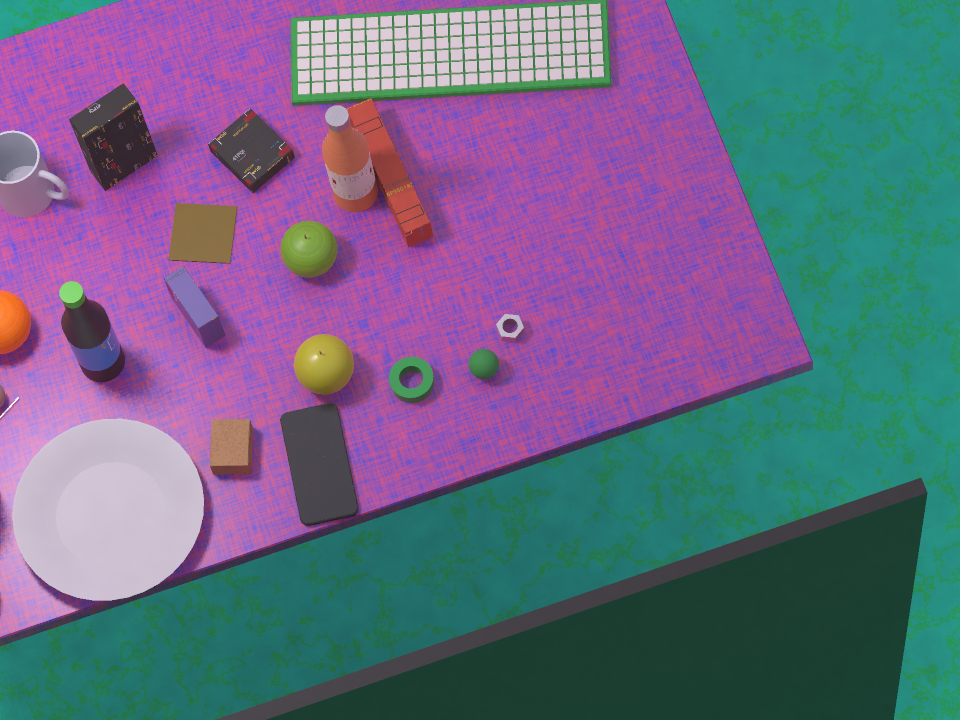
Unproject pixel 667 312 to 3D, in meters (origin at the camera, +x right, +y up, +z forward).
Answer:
(0.246, 0.062, 4.471)

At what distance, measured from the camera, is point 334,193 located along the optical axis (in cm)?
453.3

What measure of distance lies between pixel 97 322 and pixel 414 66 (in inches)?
23.36

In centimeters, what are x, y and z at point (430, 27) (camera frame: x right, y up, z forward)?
(-6.7, 45.3, 463.7)

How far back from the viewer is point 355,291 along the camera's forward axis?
177.74 inches

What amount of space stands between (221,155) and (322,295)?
242mm

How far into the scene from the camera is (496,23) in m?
4.632

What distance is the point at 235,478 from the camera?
4426 millimetres

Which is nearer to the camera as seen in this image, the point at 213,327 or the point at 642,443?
the point at 213,327

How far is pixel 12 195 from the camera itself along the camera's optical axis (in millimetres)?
4526

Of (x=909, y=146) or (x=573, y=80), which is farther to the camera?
(x=909, y=146)

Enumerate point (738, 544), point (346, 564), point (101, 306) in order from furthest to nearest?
point (346, 564), point (101, 306), point (738, 544)

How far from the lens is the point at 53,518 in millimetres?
4418

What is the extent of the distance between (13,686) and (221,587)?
36.0cm

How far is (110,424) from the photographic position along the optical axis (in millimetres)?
4443

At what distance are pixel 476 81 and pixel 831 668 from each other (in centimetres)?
92.0

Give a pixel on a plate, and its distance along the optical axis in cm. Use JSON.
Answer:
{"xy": [108, 509], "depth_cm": 441.8}

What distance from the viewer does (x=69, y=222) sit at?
4.583 meters
